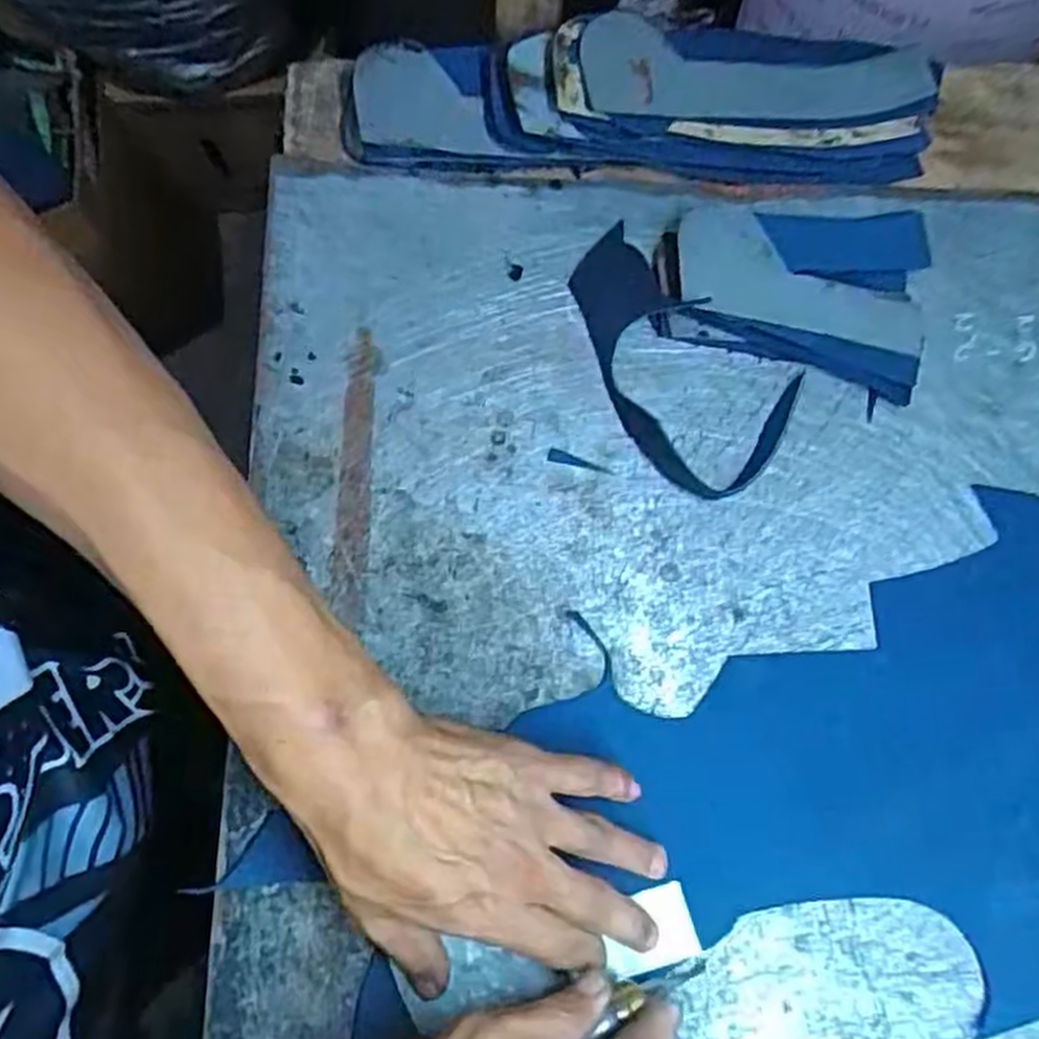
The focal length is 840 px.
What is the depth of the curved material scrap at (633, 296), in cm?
44.5
